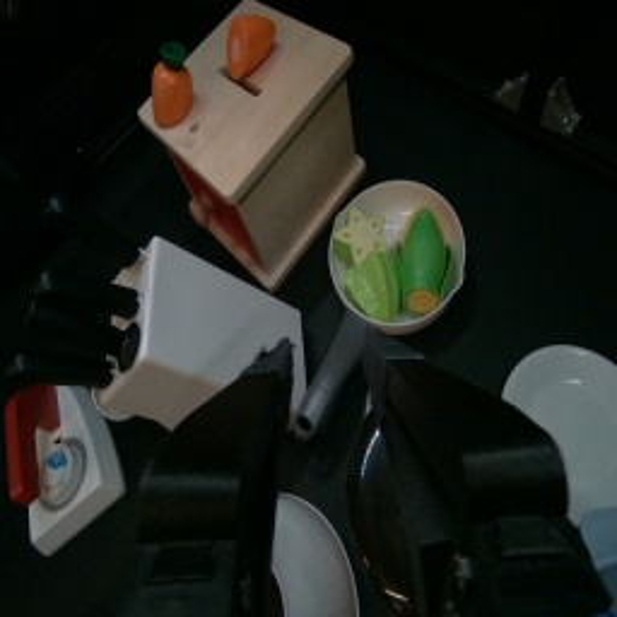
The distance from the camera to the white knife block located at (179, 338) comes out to 237 mm.
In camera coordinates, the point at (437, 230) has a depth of 313 mm.
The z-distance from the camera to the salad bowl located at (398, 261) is 324 mm.
